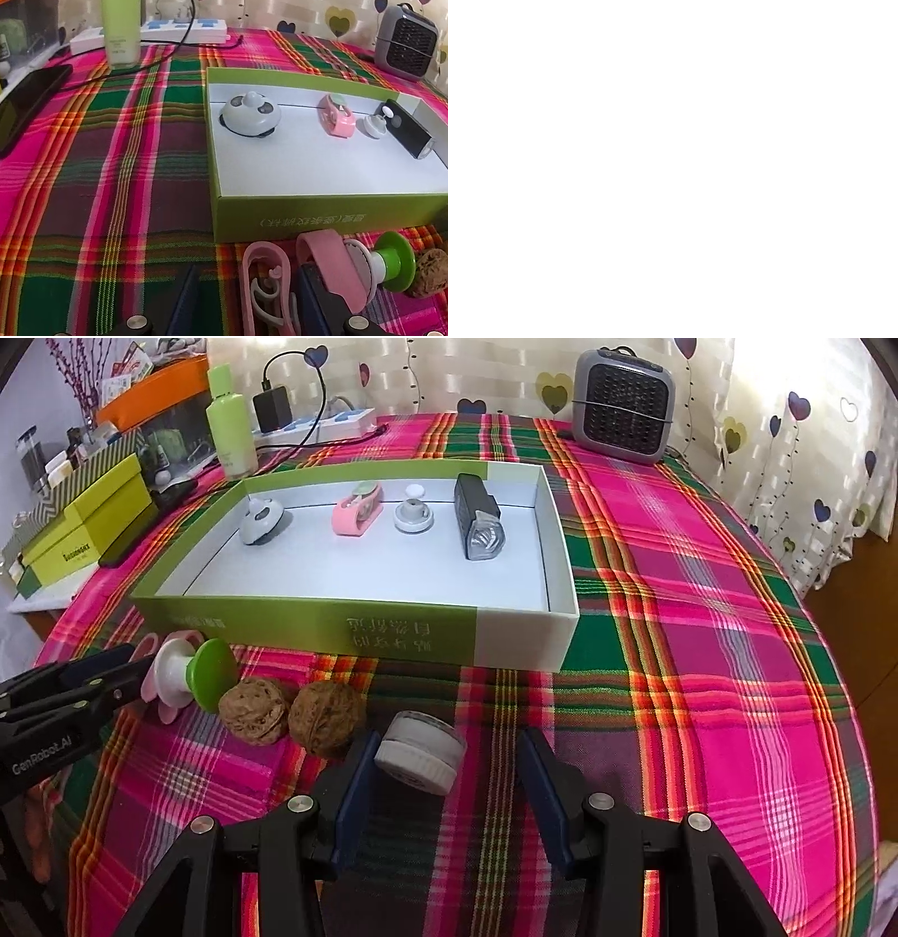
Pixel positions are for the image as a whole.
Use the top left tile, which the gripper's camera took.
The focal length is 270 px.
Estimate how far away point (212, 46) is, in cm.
32.0
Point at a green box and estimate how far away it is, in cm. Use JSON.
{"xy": [334, 218], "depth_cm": 13.4}
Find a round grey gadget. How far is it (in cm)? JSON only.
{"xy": [249, 115], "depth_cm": 19.2}
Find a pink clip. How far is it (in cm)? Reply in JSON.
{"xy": [268, 295], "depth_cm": 11.6}
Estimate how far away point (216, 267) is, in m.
0.130
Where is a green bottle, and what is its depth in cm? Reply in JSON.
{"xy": [121, 11], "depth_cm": 21.6}
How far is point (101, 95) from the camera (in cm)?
22.3
